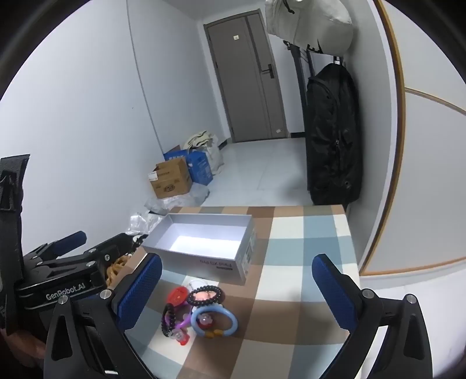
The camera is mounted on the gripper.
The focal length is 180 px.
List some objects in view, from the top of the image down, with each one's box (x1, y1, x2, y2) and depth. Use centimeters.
gray door: [206, 13, 286, 142]; 183.8 cm
black bag: [305, 63, 363, 207]; 38.1 cm
blue box: [163, 150, 213, 185]; 142.9 cm
brown cardboard box: [149, 157, 192, 199]; 117.5 cm
clear plastic bag: [144, 183, 210, 215]; 129.2 cm
clear plastic bag: [126, 211, 163, 236]; 106.3 cm
white open box: [142, 214, 255, 285]; 32.9 cm
black bead bracelet: [186, 285, 224, 307]; 22.0 cm
purple ring: [165, 301, 191, 329]; 18.8 cm
black bead bracelet: [161, 303, 175, 337]; 17.6 cm
blue ring toy: [191, 304, 238, 338]; 21.0 cm

